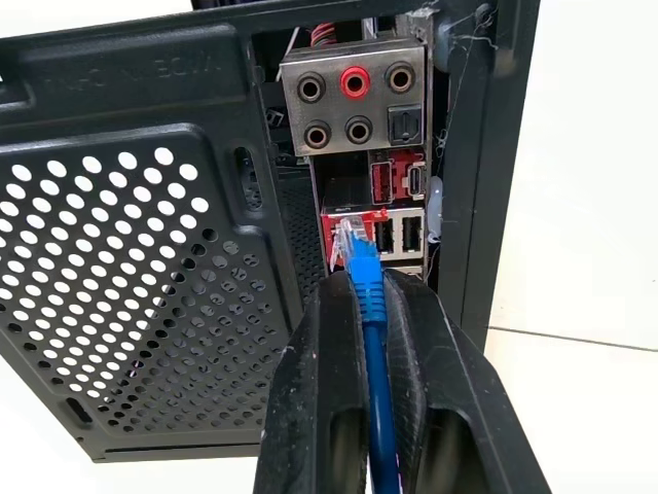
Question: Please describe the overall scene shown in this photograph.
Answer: A dark gripper holds a blue cable with a clear plug at the rear connection panel of a black computer case. The panel has round audio jacks, one of them ringed in red, along with several rectangular ports. To the left is a perforated section of the case, and the surrounding background is pale.

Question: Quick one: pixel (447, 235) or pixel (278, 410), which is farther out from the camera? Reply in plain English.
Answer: Pixel (447, 235) sits farther back.

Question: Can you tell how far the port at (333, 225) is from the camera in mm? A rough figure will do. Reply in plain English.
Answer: Approximately 127 millimeters.

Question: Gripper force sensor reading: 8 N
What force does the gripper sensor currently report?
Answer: 8 N

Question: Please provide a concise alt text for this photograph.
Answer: A gripper holds a blue network cable at the rear ports of a black computer case.

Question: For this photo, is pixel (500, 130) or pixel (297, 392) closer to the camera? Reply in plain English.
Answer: Pixel (297, 392) is nearer the lens.

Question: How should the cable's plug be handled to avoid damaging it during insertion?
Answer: Align it carefully and push gently.

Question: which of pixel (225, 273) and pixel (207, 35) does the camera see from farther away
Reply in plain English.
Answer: Pixel (225, 273) lies farther out.

